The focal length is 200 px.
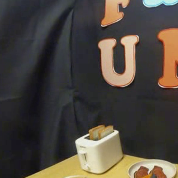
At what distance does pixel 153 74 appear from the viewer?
0.862 meters

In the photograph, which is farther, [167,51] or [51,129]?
[51,129]

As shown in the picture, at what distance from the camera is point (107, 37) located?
1.086 meters

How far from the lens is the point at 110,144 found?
0.808 m

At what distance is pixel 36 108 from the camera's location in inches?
49.34

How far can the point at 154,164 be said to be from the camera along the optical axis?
734 mm

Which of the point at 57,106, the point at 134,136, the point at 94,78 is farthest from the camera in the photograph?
the point at 57,106

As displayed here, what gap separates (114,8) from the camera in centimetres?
105.1

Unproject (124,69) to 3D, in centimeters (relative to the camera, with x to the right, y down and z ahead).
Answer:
(18.2, -11.1, 99.0)

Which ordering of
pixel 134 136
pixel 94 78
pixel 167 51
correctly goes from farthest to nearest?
pixel 94 78
pixel 134 136
pixel 167 51

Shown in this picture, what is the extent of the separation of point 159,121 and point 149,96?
0.468 feet

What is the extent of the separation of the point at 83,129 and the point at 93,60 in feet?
1.670

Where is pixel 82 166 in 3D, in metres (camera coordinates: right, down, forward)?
(-0.057, 0.356, 0.775)

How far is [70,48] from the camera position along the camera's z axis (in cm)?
135.8

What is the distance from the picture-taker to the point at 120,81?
1020mm

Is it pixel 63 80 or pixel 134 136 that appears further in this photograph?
pixel 63 80

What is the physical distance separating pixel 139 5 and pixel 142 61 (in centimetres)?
35.0

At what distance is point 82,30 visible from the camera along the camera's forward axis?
1.266 m

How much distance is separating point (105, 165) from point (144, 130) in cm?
29.3

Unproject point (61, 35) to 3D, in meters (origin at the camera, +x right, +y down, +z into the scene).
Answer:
(-0.218, -0.404, 1.326)

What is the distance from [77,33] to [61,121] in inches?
26.05

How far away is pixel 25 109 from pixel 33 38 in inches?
19.44

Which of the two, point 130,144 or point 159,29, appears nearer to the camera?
point 159,29
